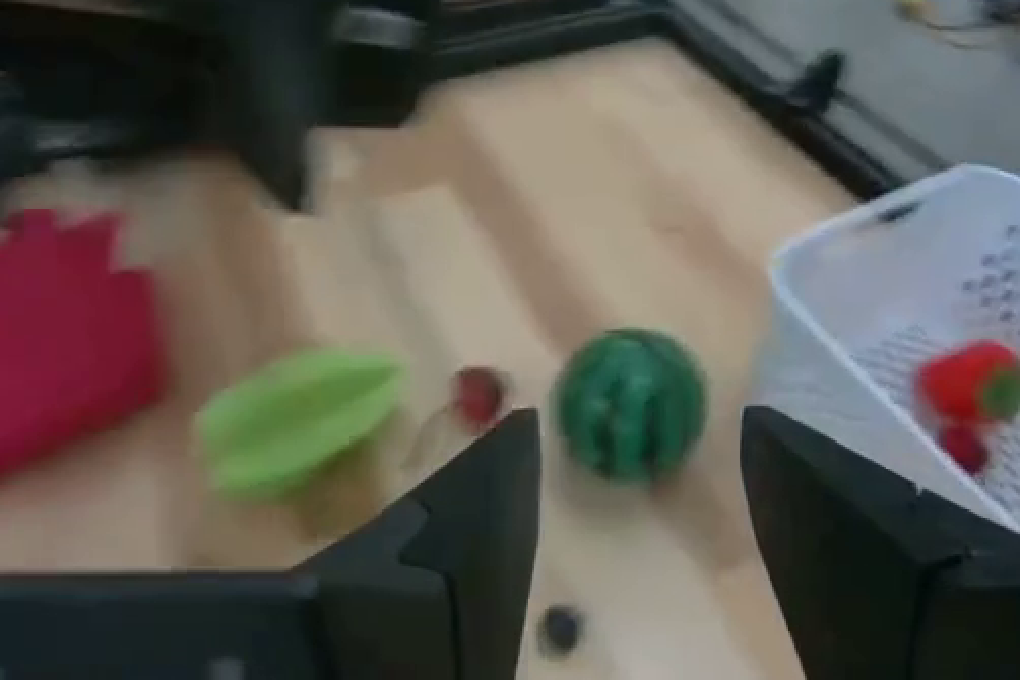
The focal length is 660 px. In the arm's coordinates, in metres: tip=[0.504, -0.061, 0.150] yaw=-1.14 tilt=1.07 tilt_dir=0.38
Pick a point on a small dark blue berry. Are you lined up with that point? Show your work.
Small dark blue berry: pixel (561, 622)
Spot straight below the gripper: (574, 669)
Error right in the picture ≈ -0.005 m
Error up in the picture ≈ 0.013 m
Picture right, in the arm's axes = (cos(yaw), sin(yaw)) = (cos(-1.14), sin(-1.14)) = (0.418, -0.909)
Picture up, in the arm's axes = (-sin(yaw), cos(yaw)) = (0.909, 0.418)
Move = error right × picture right + error up × picture up = -0.005 × (0.418, -0.909) + 0.013 × (0.909, 0.418) = (0.010, 0.010) m
New position = tip + move = (0.504, -0.061) + (0.010, 0.010) = (0.514, -0.051) m
Length of the move = √(0.010² + 0.010²) = 0.014 m
Lined up (within 0.02 m)? 0.014 < 0.02, so yes
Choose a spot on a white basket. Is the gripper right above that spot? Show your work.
White basket: pixel (994, 264)
Spot straight below the gripper: (574, 669)
Error right in the picture ≈ 0.197 m
Error up in the picture ≈ 0.167 m
Picture right, in the arm's axes = (cos(yaw), sin(yaw)) = (cos(-1.14), sin(-1.14)) = (0.418, -0.909)
Picture up, in the arm's axes = (-sin(yaw), cos(yaw)) = (0.909, 0.418)
Move = error right × picture right + error up × picture up = 0.197 × (0.418, -0.909) + 0.167 × (0.909, 0.418) = (0.234, -0.109) m
New position = tip + move = (0.504, -0.061) + (0.234, -0.109) = (0.738, -0.170) m
Length of the move = √(0.234² + (-0.109)²) = 0.258 m
Lined up (within 0.02 m)? 0.258 ≥ 0.02, so no
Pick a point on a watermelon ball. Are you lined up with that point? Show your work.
Watermelon ball: pixel (628, 402)
Spot straight below the gripper: (574, 669)
Error right in the picture ≈ 0.015 m
Error up in the picture ≈ 0.077 m
Picture right, in the arm's axes = (cos(yaw), sin(yaw)) = (cos(-1.14), sin(-1.14)) = (0.418, -0.909)
Picture up, in the arm's axes = (-sin(yaw), cos(yaw)) = (0.909, 0.418)
Move = error right × picture right + error up × picture up = 0.015 × (0.418, -0.909) + 0.077 × (0.909, 0.418) = (0.076, 0.019) m
New position = tip + move = (0.504, -0.061) + (0.076, 0.019) = (0.580, -0.042) m
Length of the move = √(0.076² + 0.019²) = 0.078 m
Lined up (within 0.02 m)? 0.078 ≥ 0.02, so no
